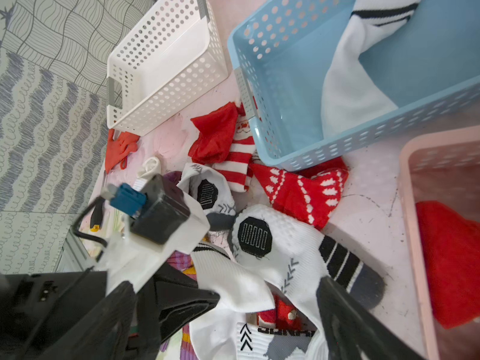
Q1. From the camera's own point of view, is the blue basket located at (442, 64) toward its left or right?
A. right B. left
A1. A

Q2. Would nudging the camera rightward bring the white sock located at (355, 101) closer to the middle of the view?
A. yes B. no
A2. A

